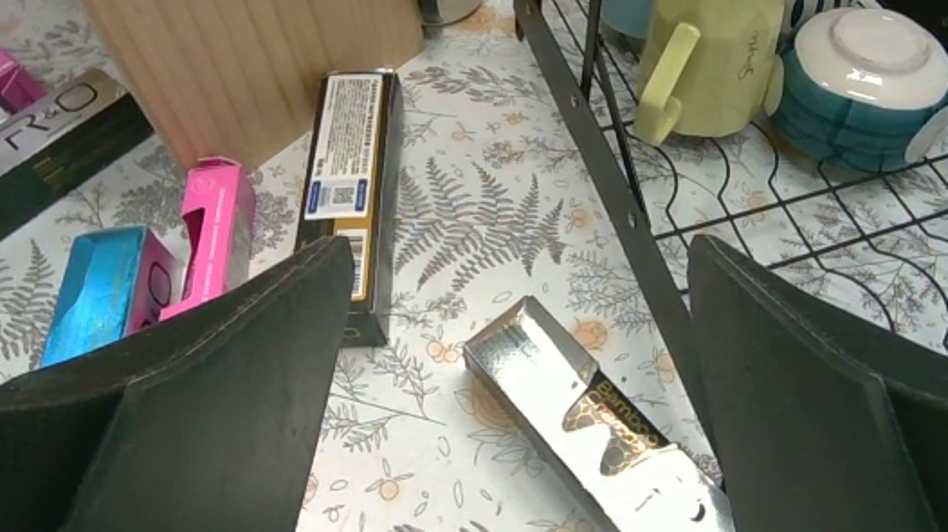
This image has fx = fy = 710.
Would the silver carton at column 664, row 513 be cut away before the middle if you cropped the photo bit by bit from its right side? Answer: yes
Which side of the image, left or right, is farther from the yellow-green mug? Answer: left
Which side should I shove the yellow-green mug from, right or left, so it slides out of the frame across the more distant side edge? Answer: right
